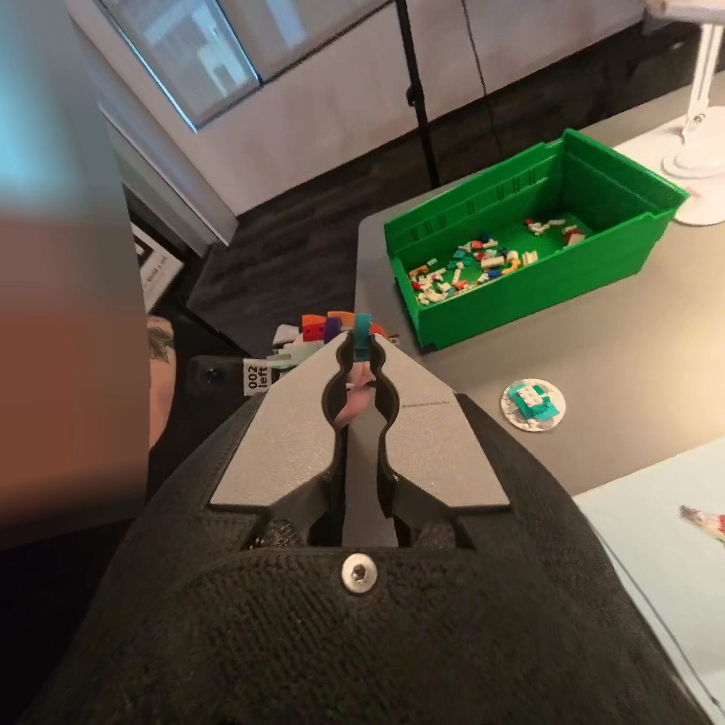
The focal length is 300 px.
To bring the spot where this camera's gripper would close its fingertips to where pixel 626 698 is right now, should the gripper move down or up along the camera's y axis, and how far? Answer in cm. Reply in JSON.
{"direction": "down", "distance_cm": 5.6}

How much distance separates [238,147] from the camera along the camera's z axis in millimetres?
2630

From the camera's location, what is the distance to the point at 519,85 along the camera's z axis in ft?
7.177

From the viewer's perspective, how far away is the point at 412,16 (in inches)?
76.80

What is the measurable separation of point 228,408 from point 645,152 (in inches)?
27.65

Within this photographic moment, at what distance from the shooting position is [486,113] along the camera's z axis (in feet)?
7.178

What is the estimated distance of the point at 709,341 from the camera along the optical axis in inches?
12.33

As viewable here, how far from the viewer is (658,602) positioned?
23.0cm

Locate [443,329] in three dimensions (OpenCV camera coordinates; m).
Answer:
(0.106, -0.043, 0.400)

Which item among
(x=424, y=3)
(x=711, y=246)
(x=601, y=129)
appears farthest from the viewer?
(x=424, y=3)

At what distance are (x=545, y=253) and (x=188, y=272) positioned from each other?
3190mm

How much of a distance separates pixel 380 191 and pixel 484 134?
0.771 meters

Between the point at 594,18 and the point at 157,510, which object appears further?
the point at 594,18

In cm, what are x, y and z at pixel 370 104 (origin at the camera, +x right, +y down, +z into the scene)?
(6.2, -197.6, 233.2)

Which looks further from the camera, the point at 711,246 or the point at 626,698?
the point at 711,246

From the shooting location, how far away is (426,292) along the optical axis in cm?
50.4

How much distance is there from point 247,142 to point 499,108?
1998 millimetres

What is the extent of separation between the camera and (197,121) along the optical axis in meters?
2.533

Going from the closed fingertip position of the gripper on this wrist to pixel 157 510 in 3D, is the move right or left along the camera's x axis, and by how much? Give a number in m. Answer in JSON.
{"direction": "left", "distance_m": 0.043}

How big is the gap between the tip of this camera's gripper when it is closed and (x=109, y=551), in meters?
0.253

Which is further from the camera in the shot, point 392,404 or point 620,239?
point 620,239

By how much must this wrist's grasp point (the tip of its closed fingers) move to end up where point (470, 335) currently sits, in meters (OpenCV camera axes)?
(0.151, -0.024, 0.273)

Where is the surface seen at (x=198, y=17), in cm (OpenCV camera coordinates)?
(-110.4, -232.6, 205.1)

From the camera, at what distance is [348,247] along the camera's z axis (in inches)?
80.16

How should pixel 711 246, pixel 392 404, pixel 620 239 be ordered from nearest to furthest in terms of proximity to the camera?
1. pixel 392 404
2. pixel 620 239
3. pixel 711 246

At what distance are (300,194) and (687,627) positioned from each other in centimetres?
325.2

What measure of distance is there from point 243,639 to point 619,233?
0.428 metres
